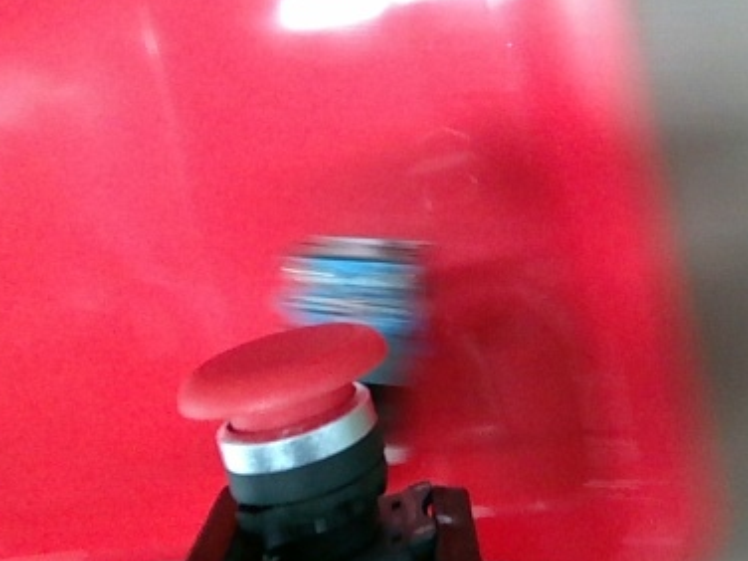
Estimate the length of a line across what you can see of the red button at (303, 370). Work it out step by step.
Real span ≈ 3.9 cm
Endpoints: (181, 387), (380, 360)
Span in the image = √((380 − 181)² + (387 − 360)²) = 201 px
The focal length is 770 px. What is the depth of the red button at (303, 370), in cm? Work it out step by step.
Depth = focal length × real span / span in the image = 770 × 3.9 / 201 = 14.9 cm
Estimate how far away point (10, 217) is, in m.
0.274
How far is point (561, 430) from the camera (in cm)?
25.4
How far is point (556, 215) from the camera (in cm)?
23.6
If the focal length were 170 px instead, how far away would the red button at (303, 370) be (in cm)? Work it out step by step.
Depth = focal length × real span / span in the image = 170 × 3.9 / 201 = 3.3 cm
